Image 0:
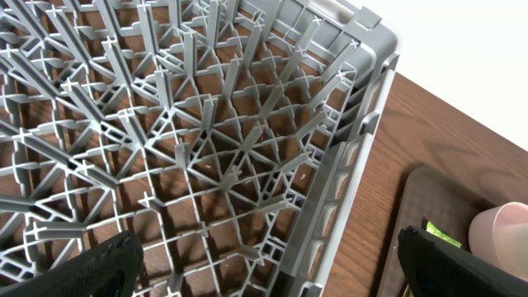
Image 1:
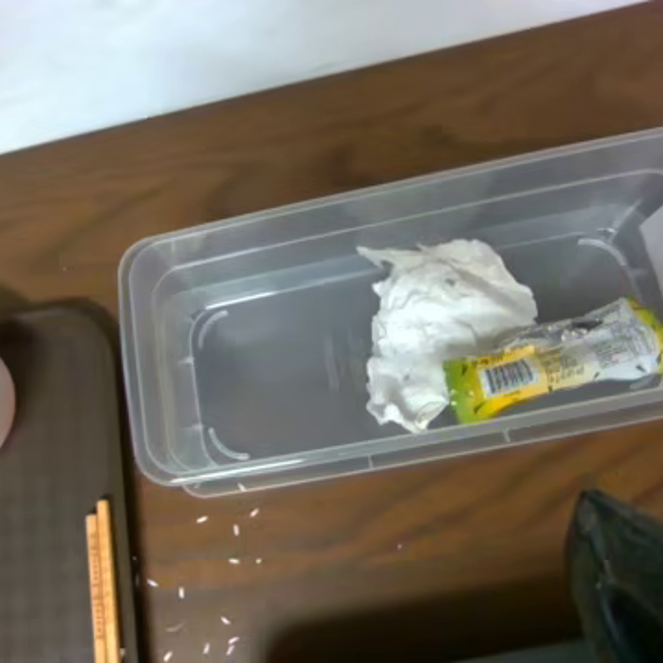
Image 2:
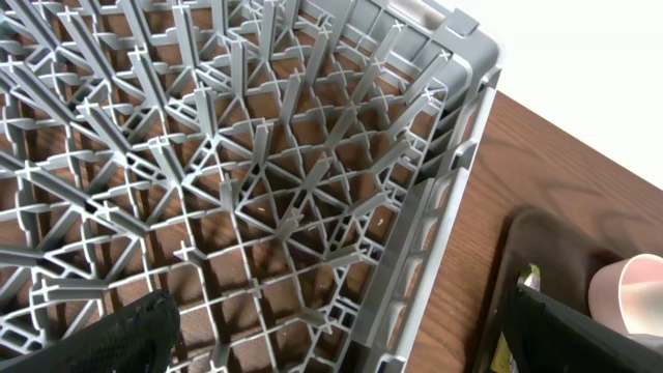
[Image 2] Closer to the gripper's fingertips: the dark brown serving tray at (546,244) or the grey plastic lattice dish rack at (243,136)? the grey plastic lattice dish rack
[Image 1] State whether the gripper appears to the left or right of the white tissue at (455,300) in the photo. left
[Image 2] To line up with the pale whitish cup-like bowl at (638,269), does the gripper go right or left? right
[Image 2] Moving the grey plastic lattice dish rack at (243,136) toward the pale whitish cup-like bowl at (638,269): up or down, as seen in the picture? down
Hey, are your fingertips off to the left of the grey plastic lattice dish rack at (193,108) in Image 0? no
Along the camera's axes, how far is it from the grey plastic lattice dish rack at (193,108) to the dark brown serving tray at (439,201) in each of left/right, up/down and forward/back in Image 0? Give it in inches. right 13.8 inches, then down 5.1 inches, then forward 2.6 inches
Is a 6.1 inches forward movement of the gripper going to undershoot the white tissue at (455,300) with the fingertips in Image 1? yes
